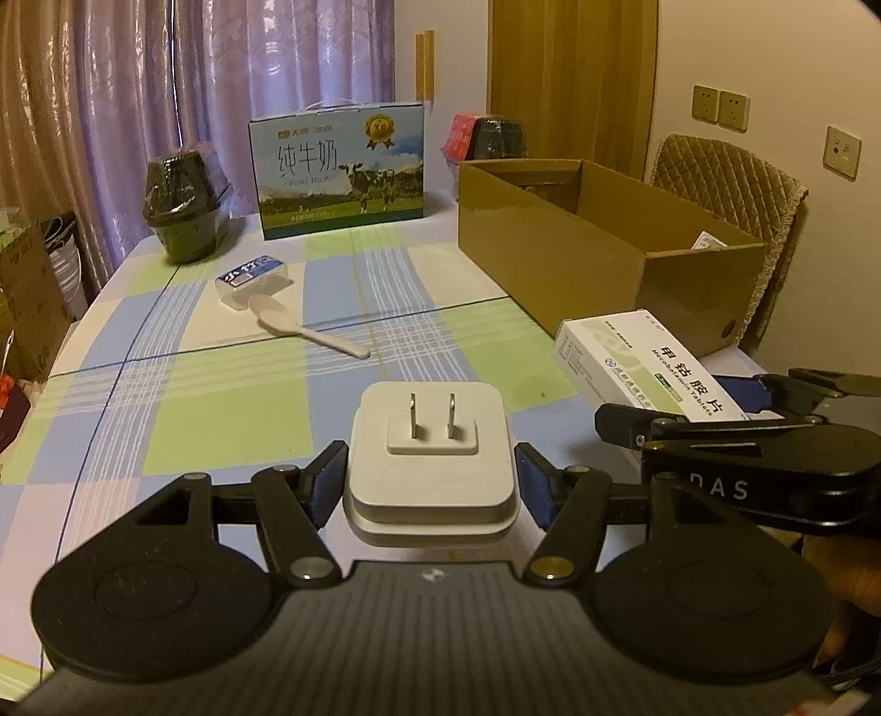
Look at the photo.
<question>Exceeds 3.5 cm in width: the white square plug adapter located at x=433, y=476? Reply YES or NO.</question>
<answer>YES.</answer>
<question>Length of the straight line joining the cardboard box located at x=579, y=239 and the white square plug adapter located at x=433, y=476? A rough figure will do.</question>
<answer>27 cm.</answer>
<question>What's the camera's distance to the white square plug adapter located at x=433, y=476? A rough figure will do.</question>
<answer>13 cm.</answer>
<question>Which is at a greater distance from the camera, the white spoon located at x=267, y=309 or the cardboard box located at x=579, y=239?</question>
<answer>The white spoon.</answer>
